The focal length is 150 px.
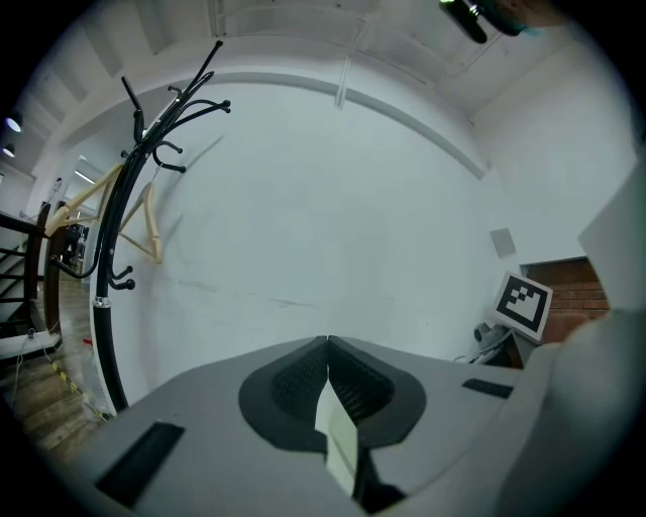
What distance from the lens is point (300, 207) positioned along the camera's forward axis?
511 mm

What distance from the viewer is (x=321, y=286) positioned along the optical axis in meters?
0.488

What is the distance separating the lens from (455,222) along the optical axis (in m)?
0.686

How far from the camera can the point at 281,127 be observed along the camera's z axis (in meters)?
0.545

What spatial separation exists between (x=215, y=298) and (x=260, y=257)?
0.197 meters

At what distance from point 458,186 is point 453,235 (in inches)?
16.42

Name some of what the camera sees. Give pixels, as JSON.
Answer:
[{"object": "thin pale sheet", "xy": [341, 444]}]

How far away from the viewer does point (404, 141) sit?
2.287 feet

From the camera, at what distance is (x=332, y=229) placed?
52.3 centimetres

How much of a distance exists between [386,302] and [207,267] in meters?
0.625

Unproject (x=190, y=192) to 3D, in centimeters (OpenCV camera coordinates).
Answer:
(-50.1, -24.4, 43.3)

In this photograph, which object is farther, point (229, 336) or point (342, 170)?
point (342, 170)

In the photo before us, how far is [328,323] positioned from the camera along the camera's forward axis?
18.67 inches

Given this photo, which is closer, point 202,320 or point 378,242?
point 202,320

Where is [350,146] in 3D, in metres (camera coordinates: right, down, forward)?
(0.117, -0.506, 0.601)

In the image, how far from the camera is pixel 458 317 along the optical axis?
0.603 m

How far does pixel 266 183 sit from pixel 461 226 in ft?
3.339

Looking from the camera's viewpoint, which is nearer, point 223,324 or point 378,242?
point 223,324
